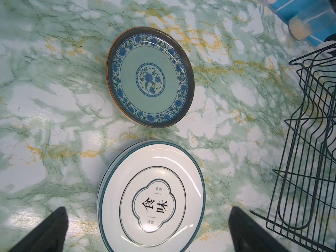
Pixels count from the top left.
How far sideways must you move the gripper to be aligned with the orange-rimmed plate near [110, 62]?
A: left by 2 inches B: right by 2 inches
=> A
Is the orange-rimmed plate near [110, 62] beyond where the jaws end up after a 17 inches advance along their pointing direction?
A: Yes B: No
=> B
